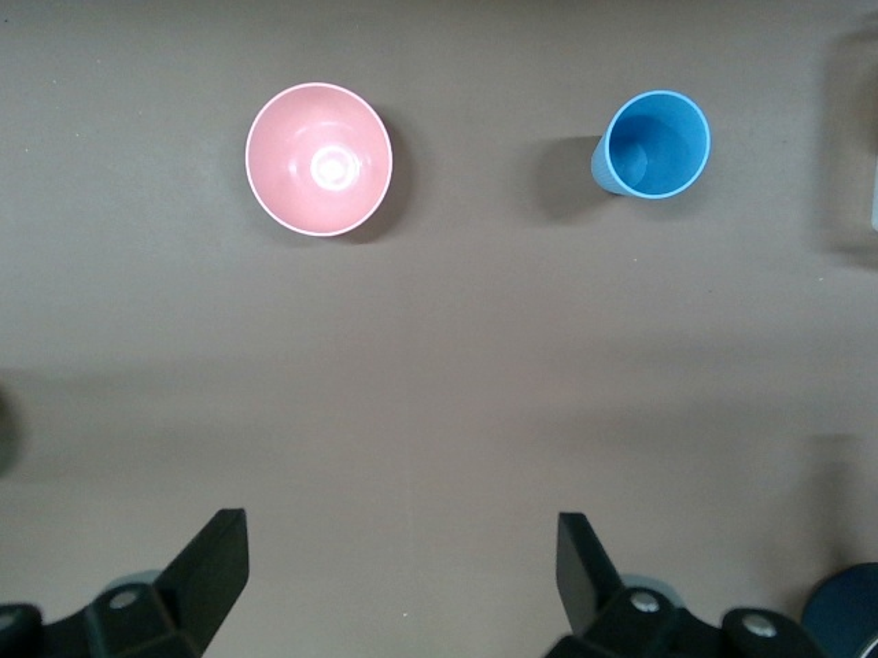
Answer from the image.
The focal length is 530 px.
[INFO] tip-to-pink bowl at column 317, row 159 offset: 11.0 cm to the left; 18.7 cm up; 38.8 cm forward.
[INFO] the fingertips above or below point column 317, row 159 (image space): Below.
